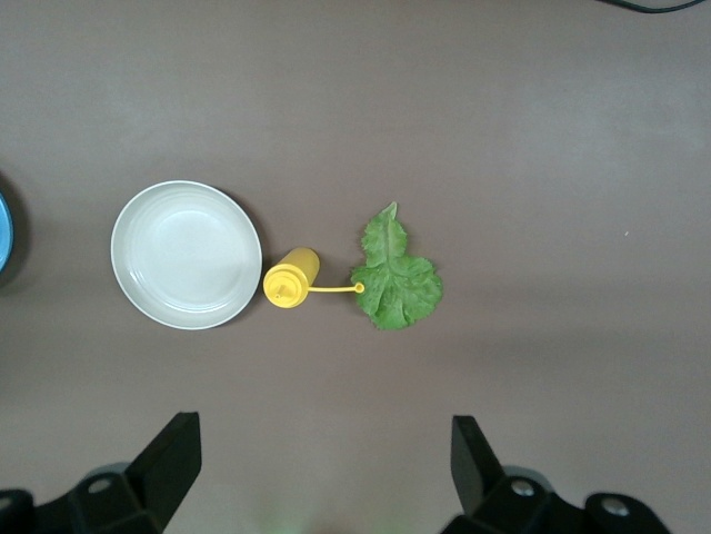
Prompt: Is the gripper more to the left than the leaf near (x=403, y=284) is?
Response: yes

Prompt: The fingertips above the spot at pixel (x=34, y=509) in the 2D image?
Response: yes

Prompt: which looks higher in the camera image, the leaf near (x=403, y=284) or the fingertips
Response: the leaf near (x=403, y=284)

